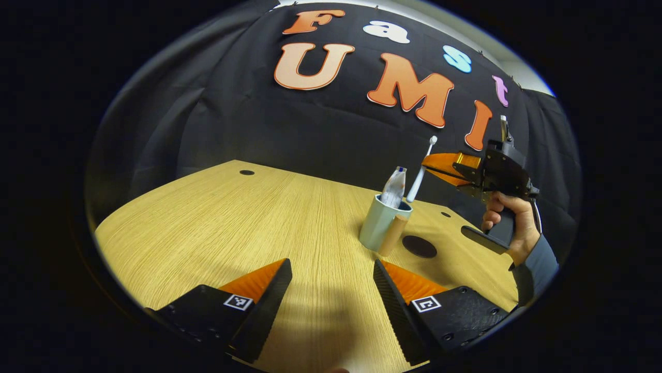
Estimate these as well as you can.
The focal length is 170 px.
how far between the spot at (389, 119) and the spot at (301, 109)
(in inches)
approx 14.3 in
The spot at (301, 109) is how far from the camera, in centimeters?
About 59.5 cm.
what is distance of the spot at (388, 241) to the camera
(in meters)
The camera is 0.258 m from the spot at (388, 241).
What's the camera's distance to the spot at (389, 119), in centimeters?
The spot at (389, 119) sits about 59.6 cm away.
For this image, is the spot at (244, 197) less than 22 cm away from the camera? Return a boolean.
false
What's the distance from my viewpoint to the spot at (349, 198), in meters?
Depth: 0.561 m.
